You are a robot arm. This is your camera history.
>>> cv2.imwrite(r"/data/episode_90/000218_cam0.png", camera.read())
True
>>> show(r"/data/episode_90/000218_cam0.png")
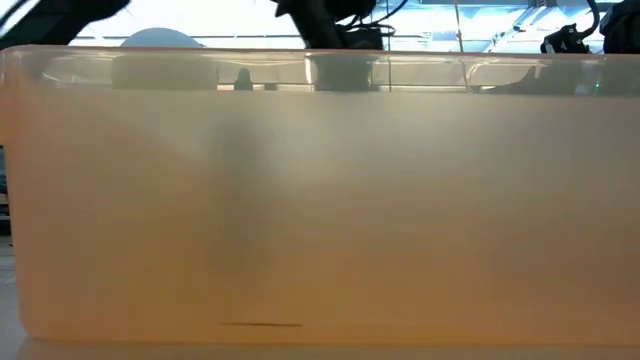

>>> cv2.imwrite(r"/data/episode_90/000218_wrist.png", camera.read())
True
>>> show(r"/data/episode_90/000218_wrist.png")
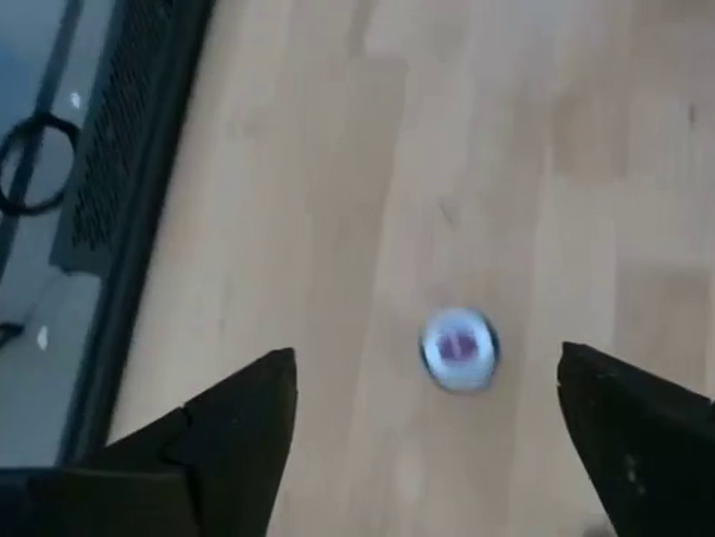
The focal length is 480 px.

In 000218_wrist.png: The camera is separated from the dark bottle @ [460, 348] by 17.9 cm.
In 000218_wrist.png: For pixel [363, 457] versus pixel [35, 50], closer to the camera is pixel [363, 457].
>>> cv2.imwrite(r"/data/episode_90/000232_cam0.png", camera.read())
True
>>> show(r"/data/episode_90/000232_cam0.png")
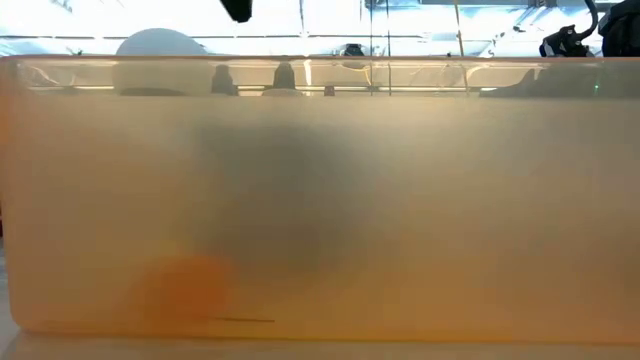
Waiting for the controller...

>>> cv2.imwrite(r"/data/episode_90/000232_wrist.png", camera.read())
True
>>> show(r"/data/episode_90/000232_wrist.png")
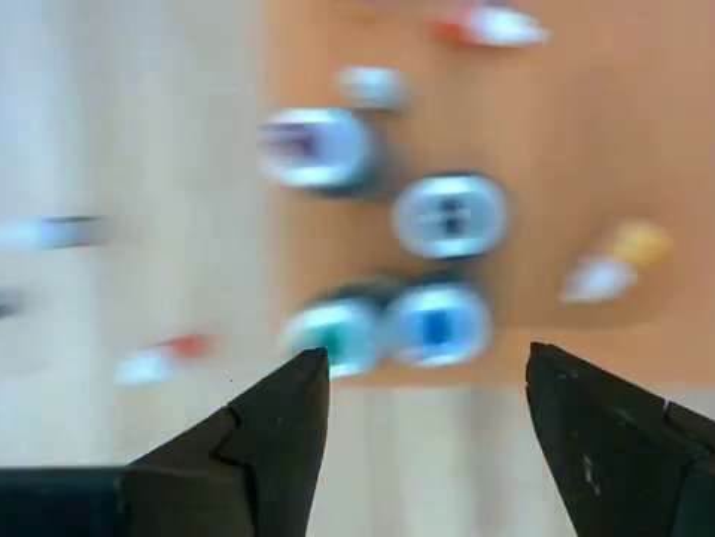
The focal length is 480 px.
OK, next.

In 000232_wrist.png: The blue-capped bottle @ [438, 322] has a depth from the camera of 17.2 cm.
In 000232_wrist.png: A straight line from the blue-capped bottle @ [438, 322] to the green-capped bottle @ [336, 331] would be 3.7 cm long.
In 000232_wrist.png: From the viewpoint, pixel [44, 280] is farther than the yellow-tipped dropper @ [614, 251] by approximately 10.2 cm.
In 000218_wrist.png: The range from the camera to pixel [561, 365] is 10.2 cm.
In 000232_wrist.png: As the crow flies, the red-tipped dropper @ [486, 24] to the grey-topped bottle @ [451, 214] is 9.4 cm.
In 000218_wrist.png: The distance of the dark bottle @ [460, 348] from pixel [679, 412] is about 11.2 cm.
